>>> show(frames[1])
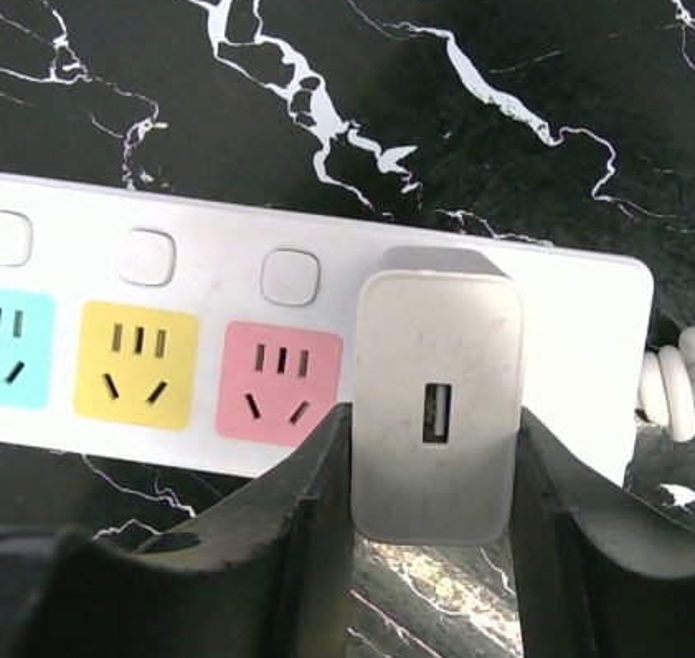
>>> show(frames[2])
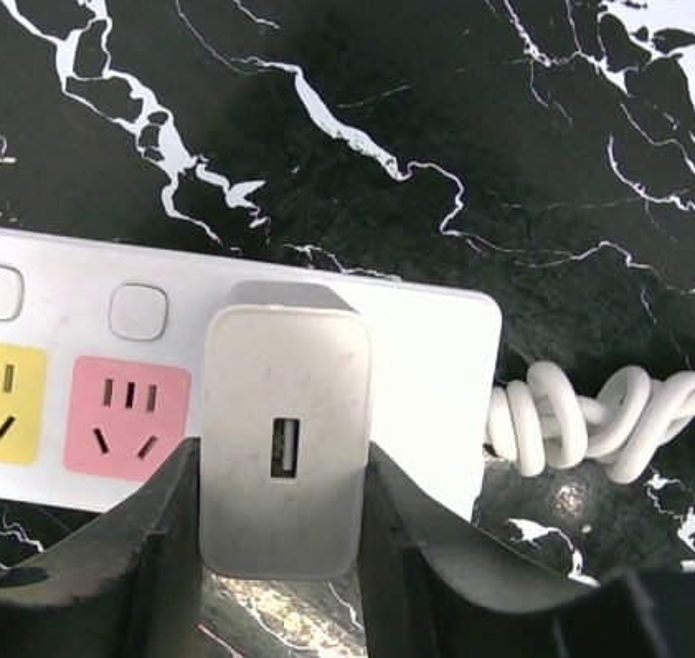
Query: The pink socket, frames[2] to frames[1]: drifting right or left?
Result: Right
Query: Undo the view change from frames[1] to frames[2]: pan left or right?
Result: Left
